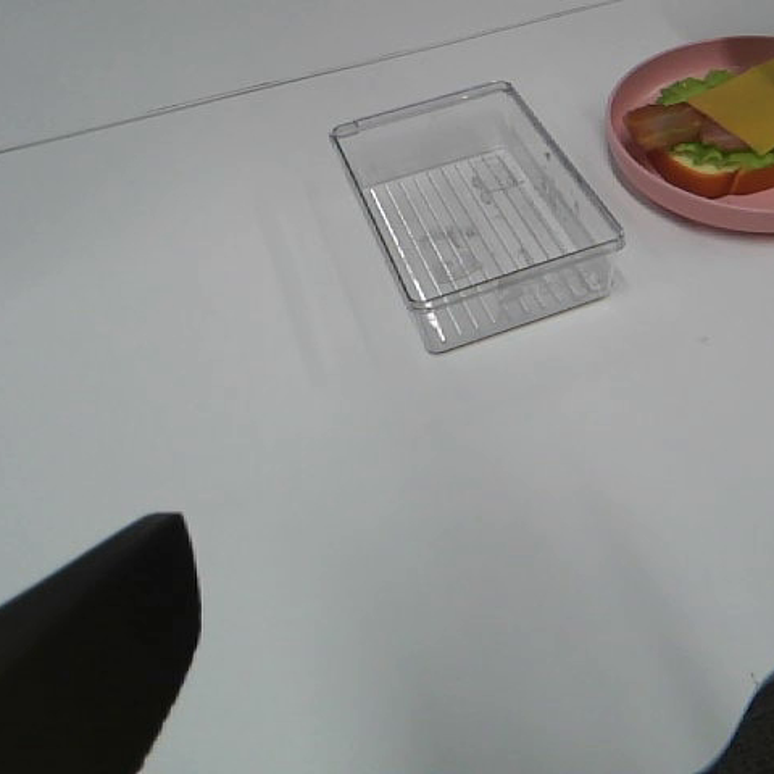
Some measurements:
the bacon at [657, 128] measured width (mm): 50
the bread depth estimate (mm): 535
